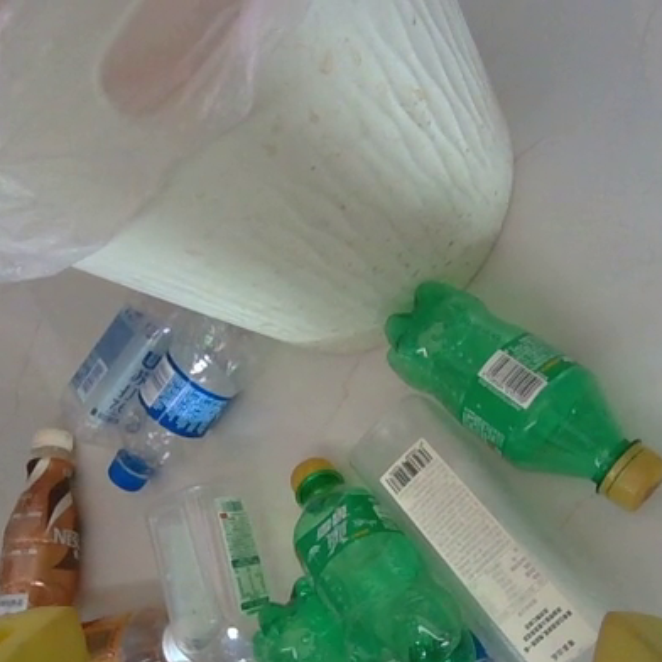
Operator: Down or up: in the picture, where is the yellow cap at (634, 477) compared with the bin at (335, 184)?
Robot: down
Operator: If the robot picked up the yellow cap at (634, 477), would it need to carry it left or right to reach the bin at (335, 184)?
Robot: left
